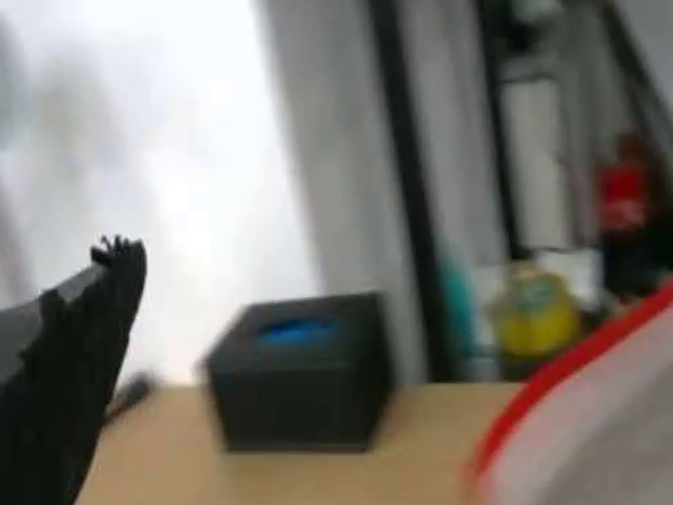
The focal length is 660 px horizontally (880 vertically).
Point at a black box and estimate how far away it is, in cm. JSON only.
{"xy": [300, 370], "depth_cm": 72.3}
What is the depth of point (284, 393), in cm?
74.3
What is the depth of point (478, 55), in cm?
134.9
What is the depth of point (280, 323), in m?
0.82
